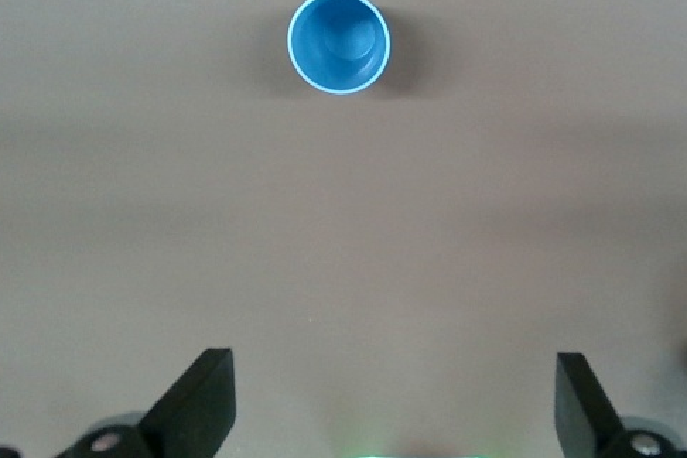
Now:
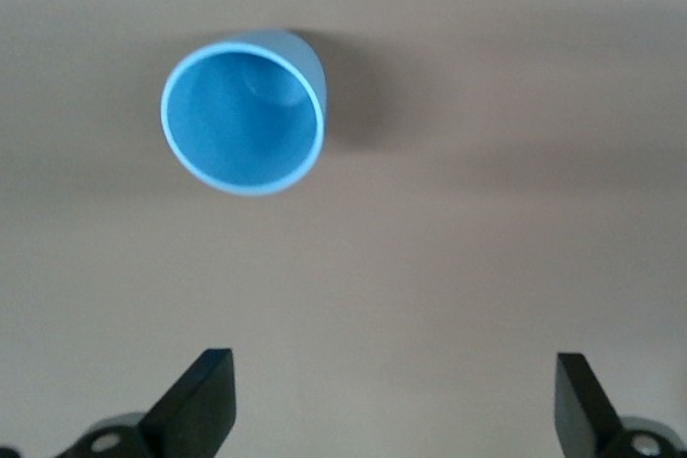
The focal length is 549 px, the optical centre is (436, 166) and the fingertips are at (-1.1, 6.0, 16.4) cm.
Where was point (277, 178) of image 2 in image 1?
[351, 88]
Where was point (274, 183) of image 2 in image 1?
[349, 89]
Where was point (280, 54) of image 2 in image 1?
[367, 0]
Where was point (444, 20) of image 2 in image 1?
[468, 1]
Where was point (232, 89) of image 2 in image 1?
[319, 41]
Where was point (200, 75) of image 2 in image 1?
[307, 19]
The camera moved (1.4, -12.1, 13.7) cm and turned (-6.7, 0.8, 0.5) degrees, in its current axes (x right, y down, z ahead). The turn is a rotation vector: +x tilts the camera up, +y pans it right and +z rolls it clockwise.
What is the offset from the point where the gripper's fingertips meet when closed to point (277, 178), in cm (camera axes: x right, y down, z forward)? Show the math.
In image 1: (351, 88)
Lens distortion: small
With the camera's turn undone = (351, 88) rotated by (6.7, -0.8, -0.5) degrees = (340, 22)
Parallax in y = 22 - 178 = -156 px
Pixels from centre = 22 - 166 = -144 px
Depth = (focal length * move down - pixels from centre * move ahead) / parallax = (549 * (-12.1) - (-144) * 13.7) / (-156) = (-6642.9 - (-1972.8)) / (-156) = -4670.1 / (-156) = 29.9 cm
Right of the camera = (x - centre x) * depth / focal length = (277 - 436) * 29.9 / 549 = -8.7 cm
Down from the camera = (y - centre y) * depth / focal length = (178 - 166) * 29.9 / 549 = 0.7 cm
From the fingertips = (right, down, depth) - fingertips = (-8.7, 0.7, 29.9) - (-1.1, 6.0, 16.4) = (-7.6, -5.3, 13.5) cm
Is that point where the fingertips would close? no
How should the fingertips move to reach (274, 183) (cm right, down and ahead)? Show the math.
In image 1: (349, 89)
Lens distortion: small
With the camera's turn undone = (349, 89) rotated by (6.7, -0.8, -0.5) degrees = (338, 23)
Parallax in y = 23 - 183 = -160 px
Pixels from centre = 23 - 166 = -143 px
Depth = (focal length * move down - pixels from centre * move ahead) / parallax = (549 * (-12.1) - (-143) * 13.7) / (-160) = (-6642.9 - (-1959.1)) / (-160) = -4683.8 / (-160) = 29.3 cm
Right of the camera = (x - centre x) * depth / focal length = (274 - 436) * 29.3 / 549 = -8.6 cm
Down from the camera = (y - centre y) * depth / focal length = (183 - 166) * 29.3 / 549 = 0.9 cm
From the fingertips = (right, down, depth) - fingertips = (-8.6, 0.9, 29.3) - (-1.1, 6.0, 16.4) = (-7.5, -5.1, 12.9) cm
Is that point where the fingertips would close? no
